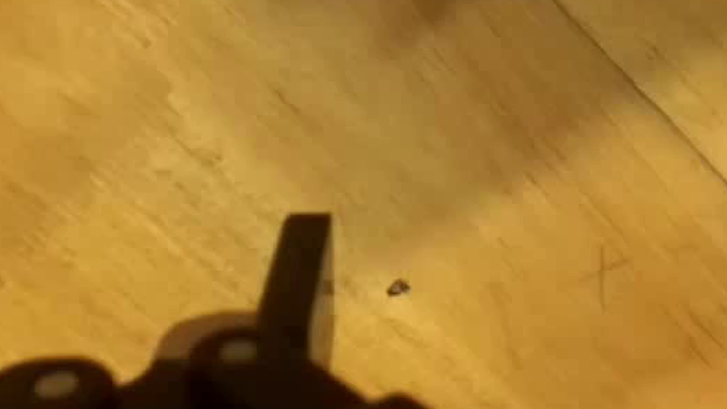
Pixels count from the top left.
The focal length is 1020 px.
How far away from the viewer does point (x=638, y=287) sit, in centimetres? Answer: Roughly 25.0 cm
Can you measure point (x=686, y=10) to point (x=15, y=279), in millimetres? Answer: Roughly 178 mm
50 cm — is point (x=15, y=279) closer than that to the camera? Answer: Yes
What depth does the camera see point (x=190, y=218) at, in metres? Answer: Roughly 0.254 m
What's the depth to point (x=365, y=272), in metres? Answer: Roughly 0.256 m
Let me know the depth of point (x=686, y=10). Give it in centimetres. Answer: Roughly 21.5 cm
